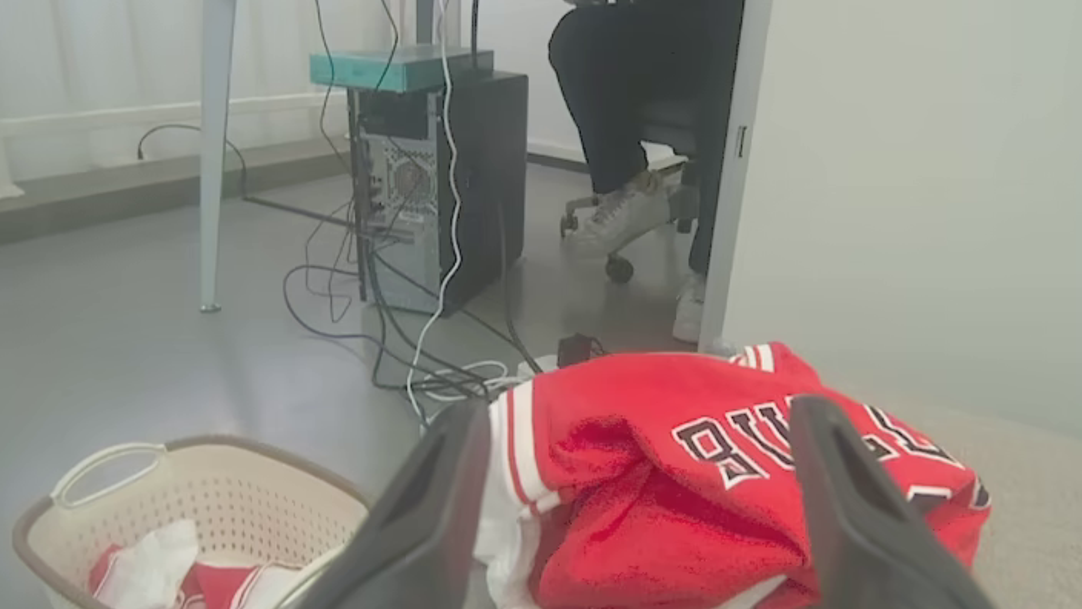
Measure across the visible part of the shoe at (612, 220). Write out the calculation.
True span: about 29.6 cm
Endpoints: (566, 247), (665, 191)
Span in the image = sqrt((665 - 566)^2 + (247 - 191)^2) = 114 px
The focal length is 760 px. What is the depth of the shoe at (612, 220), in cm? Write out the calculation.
Depth = focal length * true span / span in the image = 760 * 29.6 / 114 = 197.3 cm
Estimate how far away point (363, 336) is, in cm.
156.5
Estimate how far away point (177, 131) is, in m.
2.44
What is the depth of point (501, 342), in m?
1.61
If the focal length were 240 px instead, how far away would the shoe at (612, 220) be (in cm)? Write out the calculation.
Depth = focal length * true span / span in the image = 240 * 29.6 / 114 = 62.3 cm
